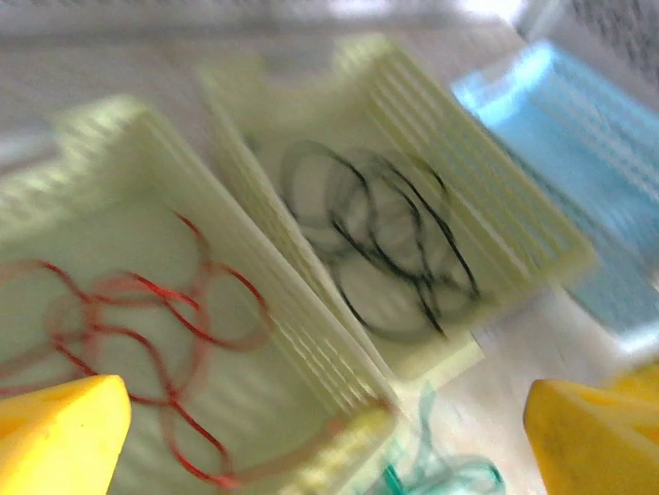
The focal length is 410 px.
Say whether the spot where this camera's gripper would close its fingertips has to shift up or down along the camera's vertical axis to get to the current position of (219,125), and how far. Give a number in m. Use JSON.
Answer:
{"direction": "up", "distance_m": 0.135}

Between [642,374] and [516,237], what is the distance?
0.161m

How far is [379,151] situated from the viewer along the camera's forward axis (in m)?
0.432

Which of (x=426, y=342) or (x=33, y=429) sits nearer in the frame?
(x=33, y=429)

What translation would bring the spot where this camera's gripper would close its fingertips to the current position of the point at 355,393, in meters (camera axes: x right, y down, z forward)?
(0.019, 0.052, 0.151)

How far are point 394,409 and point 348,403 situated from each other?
0.049 meters

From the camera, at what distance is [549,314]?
1.226ft

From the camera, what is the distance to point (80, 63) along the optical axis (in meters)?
0.418

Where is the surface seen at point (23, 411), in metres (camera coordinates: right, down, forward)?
(-0.055, 0.030, 0.074)

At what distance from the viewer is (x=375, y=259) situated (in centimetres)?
35.9

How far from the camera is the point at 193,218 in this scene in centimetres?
32.6

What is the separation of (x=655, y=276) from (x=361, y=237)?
235 mm

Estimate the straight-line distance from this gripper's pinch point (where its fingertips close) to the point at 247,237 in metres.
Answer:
0.183

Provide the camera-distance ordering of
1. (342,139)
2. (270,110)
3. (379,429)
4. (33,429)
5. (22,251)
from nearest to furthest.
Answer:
(33,429), (379,429), (22,251), (270,110), (342,139)

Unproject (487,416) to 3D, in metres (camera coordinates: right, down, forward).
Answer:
(0.128, 0.128, 0.311)

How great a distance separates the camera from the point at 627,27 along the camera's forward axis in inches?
23.05

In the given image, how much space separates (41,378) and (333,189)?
274 mm

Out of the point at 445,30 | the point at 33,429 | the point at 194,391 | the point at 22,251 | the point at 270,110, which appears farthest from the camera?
the point at 445,30

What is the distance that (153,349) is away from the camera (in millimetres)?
283

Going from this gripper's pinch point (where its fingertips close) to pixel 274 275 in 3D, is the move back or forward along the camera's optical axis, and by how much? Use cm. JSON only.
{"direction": "forward", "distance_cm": 16.7}

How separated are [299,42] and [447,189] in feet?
0.915

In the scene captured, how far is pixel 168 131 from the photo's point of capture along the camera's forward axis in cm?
28.6

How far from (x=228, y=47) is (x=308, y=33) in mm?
115

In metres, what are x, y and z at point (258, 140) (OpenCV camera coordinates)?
(-0.064, -0.110, 0.404)

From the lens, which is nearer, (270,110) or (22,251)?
(22,251)

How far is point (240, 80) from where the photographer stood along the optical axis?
0.346 m

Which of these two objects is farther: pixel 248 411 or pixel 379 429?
pixel 248 411
